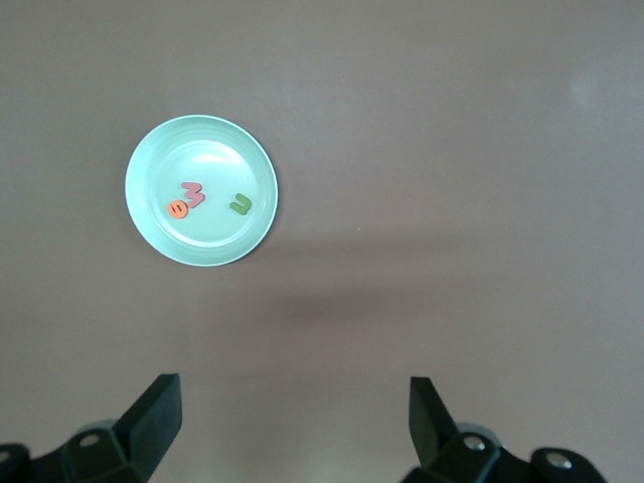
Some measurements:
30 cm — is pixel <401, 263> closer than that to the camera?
No
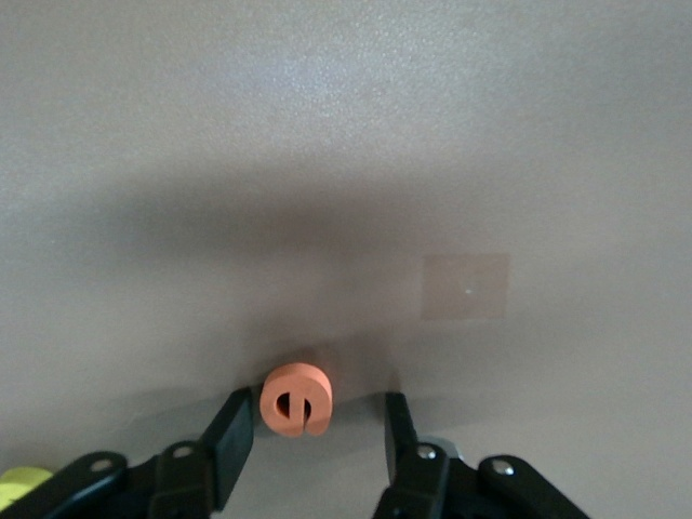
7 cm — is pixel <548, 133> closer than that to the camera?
No
